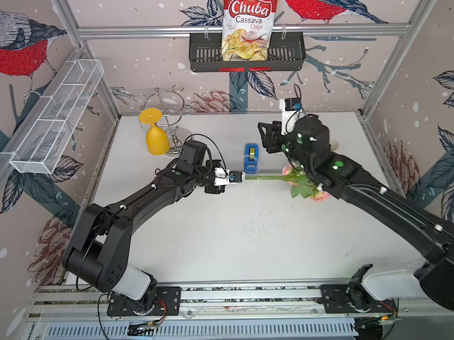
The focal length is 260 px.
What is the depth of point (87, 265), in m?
0.439
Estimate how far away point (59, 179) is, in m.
0.882
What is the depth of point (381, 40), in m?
1.002
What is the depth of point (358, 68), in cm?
110.1
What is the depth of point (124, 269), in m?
0.483
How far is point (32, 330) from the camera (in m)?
0.712
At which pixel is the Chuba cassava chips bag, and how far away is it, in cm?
(248, 11), 84.4 cm
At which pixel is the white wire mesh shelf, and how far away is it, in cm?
(39, 152), 70.7 cm
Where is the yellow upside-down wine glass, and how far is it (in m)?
(157, 141), 0.939 m
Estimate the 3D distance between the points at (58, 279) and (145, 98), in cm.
65.6
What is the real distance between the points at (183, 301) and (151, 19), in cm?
92.4
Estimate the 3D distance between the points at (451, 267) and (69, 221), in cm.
104.0
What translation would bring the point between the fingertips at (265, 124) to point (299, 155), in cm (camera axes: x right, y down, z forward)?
5.6, 7.8, -15.4
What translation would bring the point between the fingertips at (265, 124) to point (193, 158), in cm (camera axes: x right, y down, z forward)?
-20.0, 9.3, -6.4
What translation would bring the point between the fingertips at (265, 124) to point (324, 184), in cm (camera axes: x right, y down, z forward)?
9.0, 13.4, -21.5
